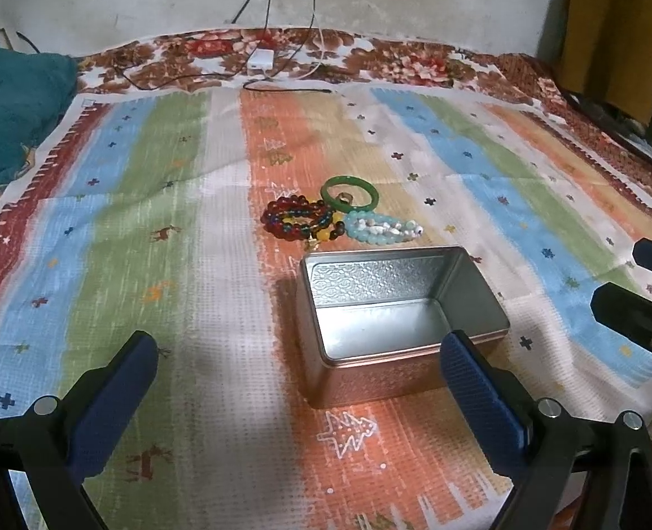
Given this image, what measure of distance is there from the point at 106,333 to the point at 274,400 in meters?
0.153

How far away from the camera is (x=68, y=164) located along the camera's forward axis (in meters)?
0.430

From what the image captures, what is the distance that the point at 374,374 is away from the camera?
21.0cm

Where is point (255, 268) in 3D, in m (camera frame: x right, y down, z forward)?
(-0.067, 0.003, 0.328)

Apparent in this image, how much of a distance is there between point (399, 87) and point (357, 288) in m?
0.720

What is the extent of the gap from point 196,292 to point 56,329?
14.0cm

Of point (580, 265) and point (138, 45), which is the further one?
point (138, 45)

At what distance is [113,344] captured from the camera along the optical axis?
0.241 m

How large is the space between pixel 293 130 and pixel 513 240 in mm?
386

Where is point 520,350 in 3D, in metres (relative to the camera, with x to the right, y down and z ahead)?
(0.181, 0.081, 0.280)

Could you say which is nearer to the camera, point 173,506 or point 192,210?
point 173,506

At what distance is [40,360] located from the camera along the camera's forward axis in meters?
0.212

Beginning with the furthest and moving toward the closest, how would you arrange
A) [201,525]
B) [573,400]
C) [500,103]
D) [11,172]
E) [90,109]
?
[500,103], [90,109], [11,172], [573,400], [201,525]

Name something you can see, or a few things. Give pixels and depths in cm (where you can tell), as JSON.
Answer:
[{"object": "white charger", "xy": [262, 61], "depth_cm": 80.2}, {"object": "striped cloth", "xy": [157, 272], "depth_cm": 30.7}, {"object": "green bangle", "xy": [349, 193]}]

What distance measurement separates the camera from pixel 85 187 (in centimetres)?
39.6

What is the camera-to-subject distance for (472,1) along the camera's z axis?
922 millimetres

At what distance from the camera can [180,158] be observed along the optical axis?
0.460 m

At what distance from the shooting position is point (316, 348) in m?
0.207
